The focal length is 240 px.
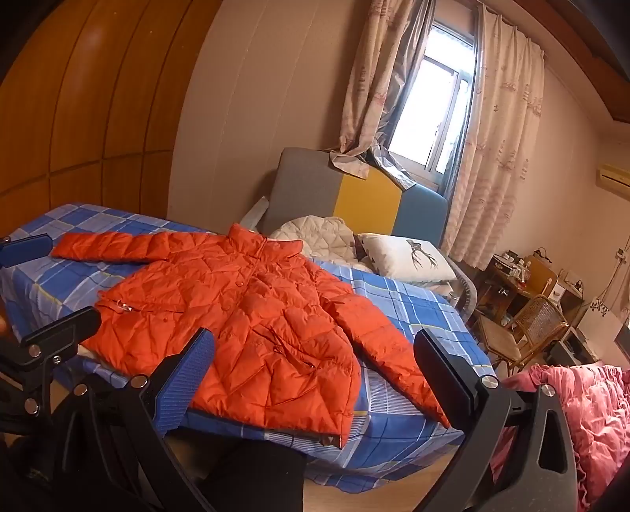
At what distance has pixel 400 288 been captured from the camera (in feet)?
2.725

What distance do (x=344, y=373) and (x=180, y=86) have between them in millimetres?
1888

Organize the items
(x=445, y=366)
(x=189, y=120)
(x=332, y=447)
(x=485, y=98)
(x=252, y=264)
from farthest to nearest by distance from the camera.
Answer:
(x=189, y=120) > (x=485, y=98) > (x=252, y=264) > (x=332, y=447) > (x=445, y=366)

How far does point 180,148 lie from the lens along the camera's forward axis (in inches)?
57.72

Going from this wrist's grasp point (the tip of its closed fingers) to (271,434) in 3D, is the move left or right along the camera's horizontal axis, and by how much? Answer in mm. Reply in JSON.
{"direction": "left", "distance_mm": 70}

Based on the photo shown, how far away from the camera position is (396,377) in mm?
423

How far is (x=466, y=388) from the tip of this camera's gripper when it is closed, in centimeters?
8.3

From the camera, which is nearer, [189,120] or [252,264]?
[252,264]

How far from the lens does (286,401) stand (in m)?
0.308

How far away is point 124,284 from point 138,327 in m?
0.130

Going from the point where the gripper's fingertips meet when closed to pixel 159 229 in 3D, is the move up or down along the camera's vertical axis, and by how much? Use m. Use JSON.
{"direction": "up", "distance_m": 0.152}

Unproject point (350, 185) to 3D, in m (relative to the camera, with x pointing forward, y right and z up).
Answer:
(1.349, 0.198, 0.453)

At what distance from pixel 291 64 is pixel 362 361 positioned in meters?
1.740

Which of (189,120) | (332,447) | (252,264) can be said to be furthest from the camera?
(189,120)

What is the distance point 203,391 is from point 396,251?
1034 millimetres

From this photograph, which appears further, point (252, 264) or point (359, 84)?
point (359, 84)

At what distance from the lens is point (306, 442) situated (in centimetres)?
31.0

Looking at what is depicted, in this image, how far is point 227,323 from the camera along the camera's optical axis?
40.6cm

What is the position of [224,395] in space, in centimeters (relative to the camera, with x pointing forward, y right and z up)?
(29.8, -13.4, -19.4)

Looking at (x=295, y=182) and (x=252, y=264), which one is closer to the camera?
(x=252, y=264)

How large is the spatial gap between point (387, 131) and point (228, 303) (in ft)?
4.887

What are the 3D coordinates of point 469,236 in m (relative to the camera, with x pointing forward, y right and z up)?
(1.521, 1.122, 0.197)

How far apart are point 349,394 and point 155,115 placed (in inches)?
68.10

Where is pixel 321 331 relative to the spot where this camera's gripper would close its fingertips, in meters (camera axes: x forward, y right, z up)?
(0.305, 0.007, -0.090)

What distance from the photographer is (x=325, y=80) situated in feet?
4.209

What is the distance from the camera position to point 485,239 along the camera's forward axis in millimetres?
1493

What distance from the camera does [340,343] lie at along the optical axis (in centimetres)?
40.7
